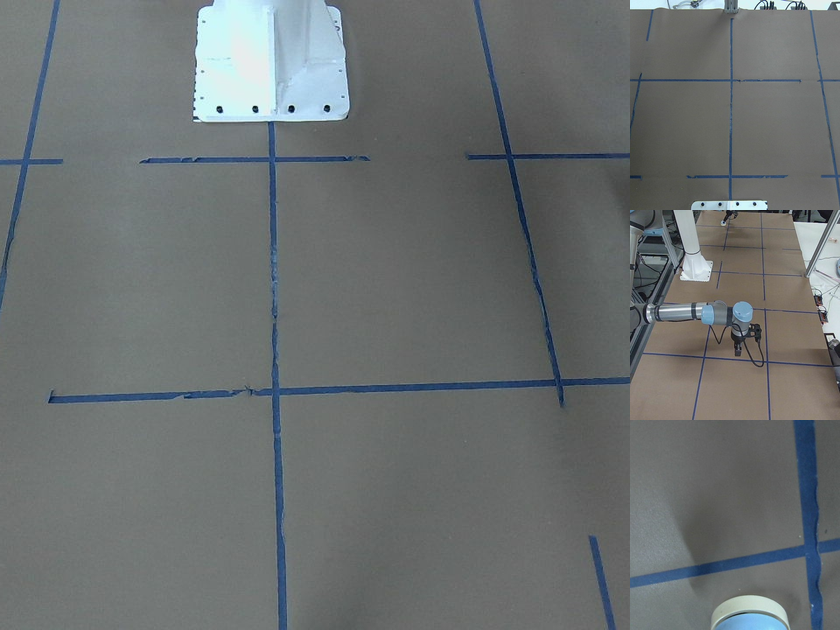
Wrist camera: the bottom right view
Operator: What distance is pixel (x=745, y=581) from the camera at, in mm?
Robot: Approx. 166 mm
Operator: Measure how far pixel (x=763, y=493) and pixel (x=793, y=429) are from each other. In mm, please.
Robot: Approx. 40 mm
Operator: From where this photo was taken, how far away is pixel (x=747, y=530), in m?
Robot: Approx. 0.147 m
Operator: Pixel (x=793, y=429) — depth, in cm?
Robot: Approx. 11.9 cm
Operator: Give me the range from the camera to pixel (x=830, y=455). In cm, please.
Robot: Approx. 12.5 cm
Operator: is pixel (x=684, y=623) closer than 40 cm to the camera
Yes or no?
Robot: Yes
